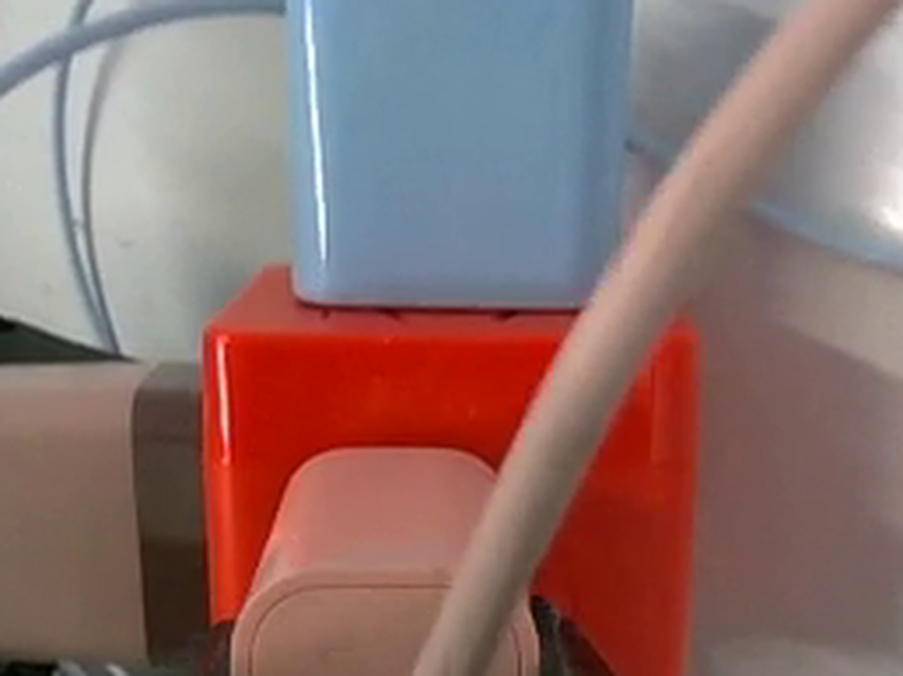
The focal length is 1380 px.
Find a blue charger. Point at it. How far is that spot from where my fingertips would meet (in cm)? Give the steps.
Where the fingertips would meet: pixel (391, 648), depth ≈ 14.9 cm
Blue charger: pixel (456, 78), depth ≈ 16.0 cm
Forward = object depth - fingertip depth = 16.0 - 14.9 = 1.1 cm
Right of the fingertips ≈ 0.7 cm
Down from the fingertips ≈ -6.5 cm
Total distance = √(forward² + right² + down²) = √(1.1² + 0.7² + (-6.5)²) = 6.6 cm
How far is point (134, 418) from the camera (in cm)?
18.3
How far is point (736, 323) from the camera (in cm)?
19.8
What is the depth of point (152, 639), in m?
0.19
